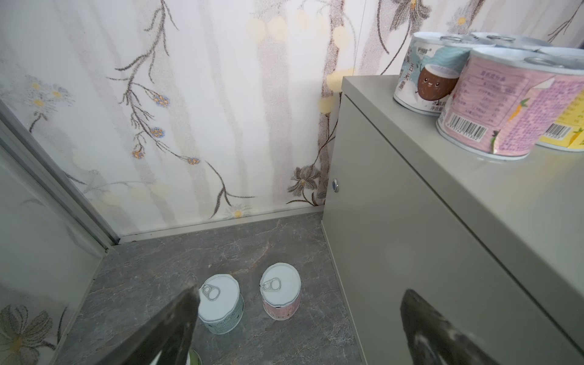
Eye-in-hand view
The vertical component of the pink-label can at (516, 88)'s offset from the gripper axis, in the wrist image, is 0.078m up.
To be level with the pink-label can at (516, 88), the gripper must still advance 0.091m.
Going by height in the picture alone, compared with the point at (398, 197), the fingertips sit lower.
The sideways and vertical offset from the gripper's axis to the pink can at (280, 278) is 0.030m to the left and 0.236m down.
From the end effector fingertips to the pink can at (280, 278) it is 0.313m.
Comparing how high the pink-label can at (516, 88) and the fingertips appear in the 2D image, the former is higher.
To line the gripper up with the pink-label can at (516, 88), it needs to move 0.154m to the right.
